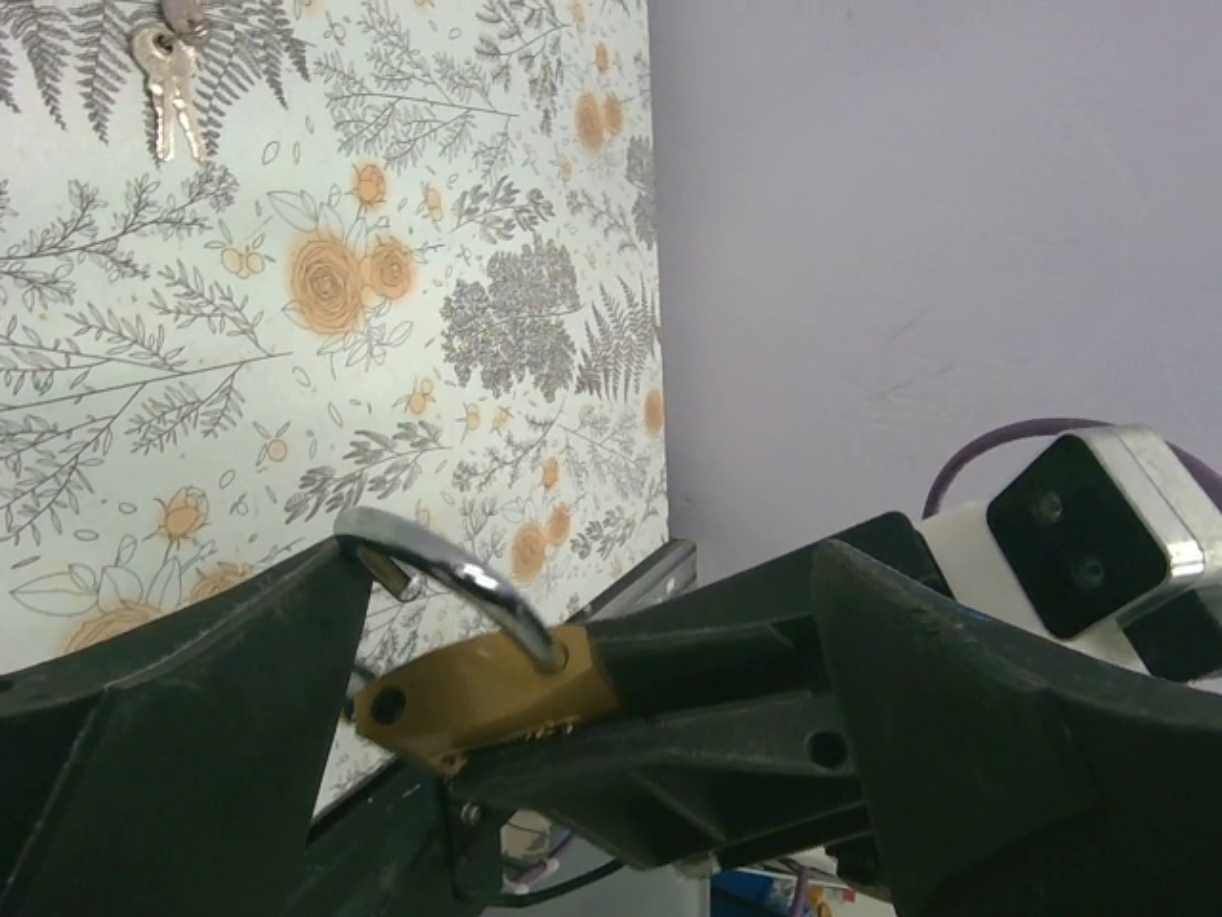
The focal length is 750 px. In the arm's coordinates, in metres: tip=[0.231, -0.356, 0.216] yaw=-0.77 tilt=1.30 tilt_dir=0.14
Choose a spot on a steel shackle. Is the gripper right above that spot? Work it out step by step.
Steel shackle: pixel (443, 570)
Spot straight below the gripper: (30, 516)
Error right in the image ≈ -0.037 m (as if seen from straight overhead; perspective puts the point's pixel right of the landing spot)
Error up in the image ≈ 0.001 m
Image right, in the arm's axes = (cos(yaw), sin(yaw)) = (cos(-0.77), sin(-0.77)) = (0.718, -0.696)
Image up, in the arm's axes = (-sin(yaw), cos(yaw)) = (0.696, 0.718)
Move = error right × image right + error up × image up = -0.037 × (0.718, -0.696) + 0.001 × (0.696, 0.718) = (-0.026, 0.026) m
New position = tip + move = (0.231, -0.356) + (-0.026, 0.026) = (0.205, -0.330) m
Length of the move = √((-0.026)² + 0.026²) = 0.037 m
Lined up (within 0.02 m)? 0.037 ≥ 0.02, so no
